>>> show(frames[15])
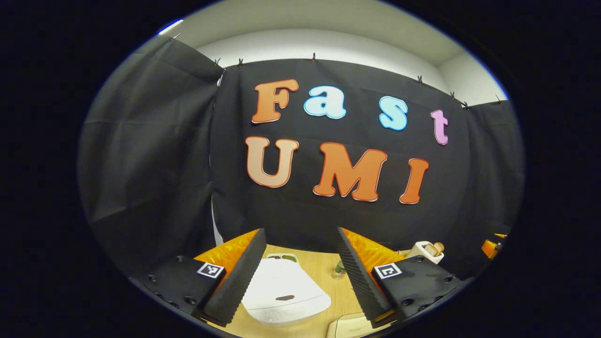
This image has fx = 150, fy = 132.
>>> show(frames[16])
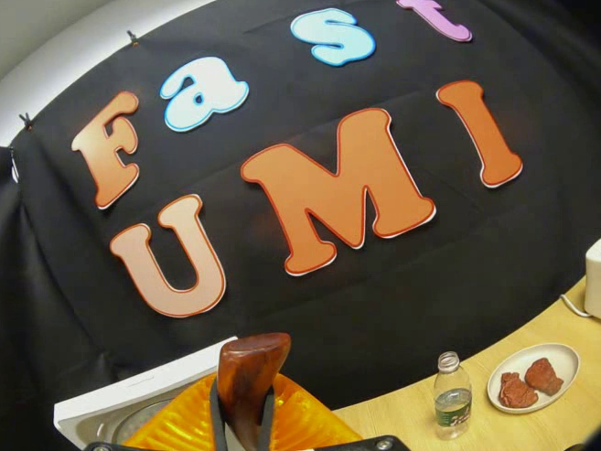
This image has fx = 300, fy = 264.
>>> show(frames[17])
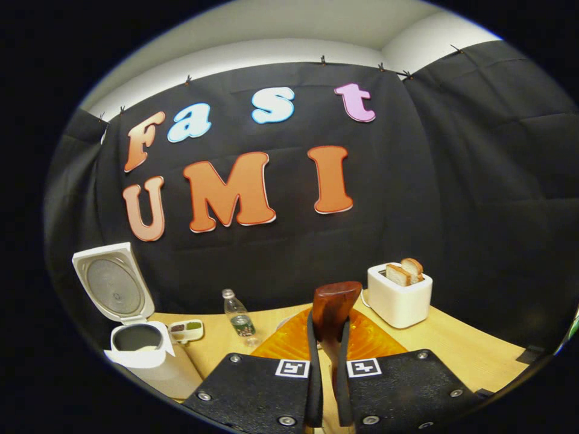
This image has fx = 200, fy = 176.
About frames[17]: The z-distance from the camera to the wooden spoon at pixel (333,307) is 0.097 meters.
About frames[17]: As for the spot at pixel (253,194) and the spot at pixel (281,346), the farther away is the spot at pixel (253,194).
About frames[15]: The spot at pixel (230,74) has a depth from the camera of 0.563 meters.
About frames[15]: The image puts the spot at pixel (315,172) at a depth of 0.552 meters.
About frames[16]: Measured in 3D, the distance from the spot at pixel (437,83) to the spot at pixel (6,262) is 1.299 meters.
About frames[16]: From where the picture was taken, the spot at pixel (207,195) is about 0.647 meters away.
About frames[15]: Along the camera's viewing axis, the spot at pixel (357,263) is 0.080 meters out.
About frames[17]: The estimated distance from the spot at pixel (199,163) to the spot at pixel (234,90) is 0.431 meters.
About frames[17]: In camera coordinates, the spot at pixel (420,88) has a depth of 0.660 meters.
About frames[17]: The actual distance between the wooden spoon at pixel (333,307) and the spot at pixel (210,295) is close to 0.825 meters.
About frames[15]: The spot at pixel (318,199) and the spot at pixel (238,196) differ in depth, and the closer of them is the spot at pixel (318,199).
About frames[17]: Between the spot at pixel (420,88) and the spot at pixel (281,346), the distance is 1.282 meters.
